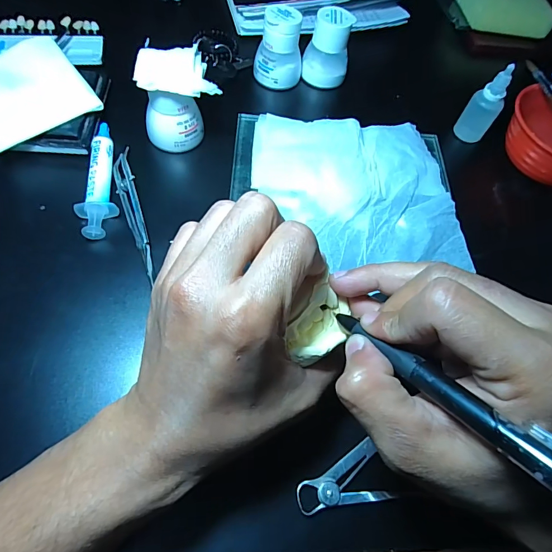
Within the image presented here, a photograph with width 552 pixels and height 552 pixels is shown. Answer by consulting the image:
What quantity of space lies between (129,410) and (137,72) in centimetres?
24.7

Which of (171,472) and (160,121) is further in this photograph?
(160,121)

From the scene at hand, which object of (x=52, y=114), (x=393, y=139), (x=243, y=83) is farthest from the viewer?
(x=243, y=83)

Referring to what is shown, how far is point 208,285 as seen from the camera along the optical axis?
0.507 ft

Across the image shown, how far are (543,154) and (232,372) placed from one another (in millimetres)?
354

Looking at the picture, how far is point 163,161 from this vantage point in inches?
14.28

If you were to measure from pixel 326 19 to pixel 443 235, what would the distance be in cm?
24.1

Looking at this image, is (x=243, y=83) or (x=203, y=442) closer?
(x=203, y=442)

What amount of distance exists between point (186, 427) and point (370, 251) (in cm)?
20.0

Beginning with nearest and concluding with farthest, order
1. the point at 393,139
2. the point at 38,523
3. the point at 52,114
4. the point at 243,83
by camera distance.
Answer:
the point at 38,523
the point at 52,114
the point at 393,139
the point at 243,83

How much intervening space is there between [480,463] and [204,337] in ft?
0.38

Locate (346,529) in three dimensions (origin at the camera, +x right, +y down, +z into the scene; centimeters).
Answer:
(4.1, 14.8, 22.2)

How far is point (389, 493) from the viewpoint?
228 mm

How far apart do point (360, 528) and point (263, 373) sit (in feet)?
0.44

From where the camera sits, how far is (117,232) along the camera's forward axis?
302 millimetres

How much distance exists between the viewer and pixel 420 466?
0.490 ft

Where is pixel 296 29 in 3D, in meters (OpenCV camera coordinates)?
(0.020, -0.237, 0.361)

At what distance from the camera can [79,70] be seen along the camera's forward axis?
13.23 inches

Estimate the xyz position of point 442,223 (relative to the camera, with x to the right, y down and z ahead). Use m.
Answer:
(0.138, -0.044, 0.312)

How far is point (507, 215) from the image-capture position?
13.95 inches

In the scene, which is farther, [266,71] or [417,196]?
[266,71]

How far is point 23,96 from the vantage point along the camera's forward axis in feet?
1.02

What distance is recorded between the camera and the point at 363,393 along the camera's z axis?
0.15 meters
